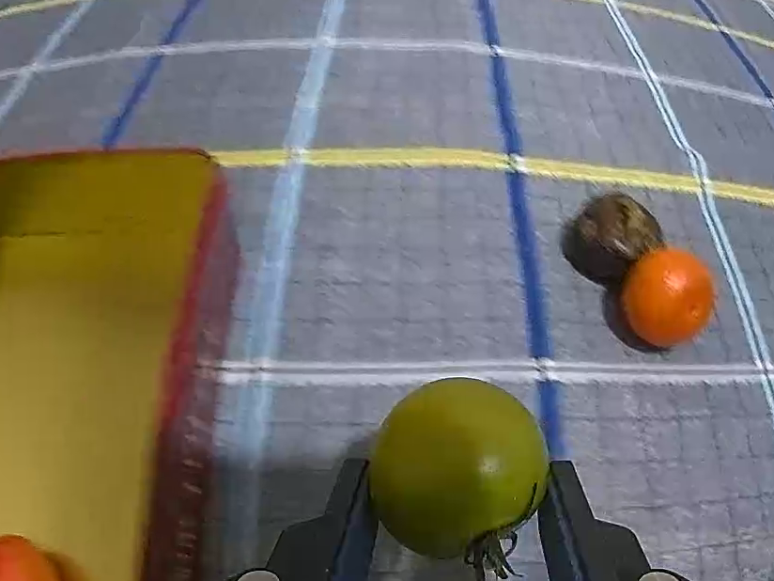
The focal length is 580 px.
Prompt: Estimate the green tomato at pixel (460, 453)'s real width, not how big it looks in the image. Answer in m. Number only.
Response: 0.033

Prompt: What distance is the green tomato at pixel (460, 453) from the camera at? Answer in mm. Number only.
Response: 100

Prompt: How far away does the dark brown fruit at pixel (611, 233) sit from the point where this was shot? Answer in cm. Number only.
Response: 22.2

